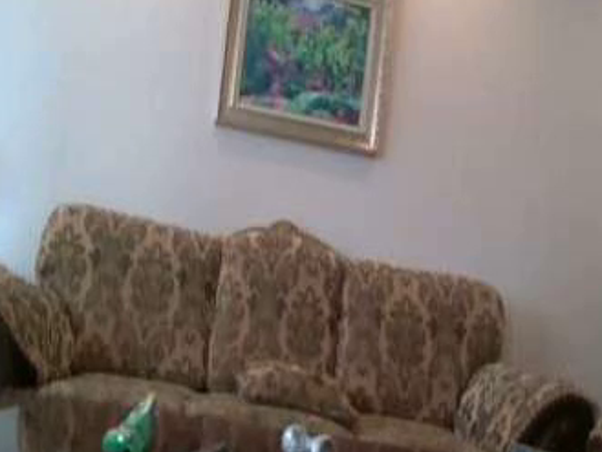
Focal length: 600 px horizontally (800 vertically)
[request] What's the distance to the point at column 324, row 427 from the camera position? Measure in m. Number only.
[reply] 2.00
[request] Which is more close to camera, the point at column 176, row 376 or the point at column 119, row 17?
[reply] point at column 176, row 376
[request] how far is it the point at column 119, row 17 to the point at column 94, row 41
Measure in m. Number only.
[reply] 0.15
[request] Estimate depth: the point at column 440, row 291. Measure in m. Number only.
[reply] 2.69
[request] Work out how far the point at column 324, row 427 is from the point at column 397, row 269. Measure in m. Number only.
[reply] 0.91
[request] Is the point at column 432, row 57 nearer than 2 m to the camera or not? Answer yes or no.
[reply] no
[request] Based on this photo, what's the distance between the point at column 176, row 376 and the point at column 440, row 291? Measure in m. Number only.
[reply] 1.20
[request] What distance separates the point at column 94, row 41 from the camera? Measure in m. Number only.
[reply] 2.98
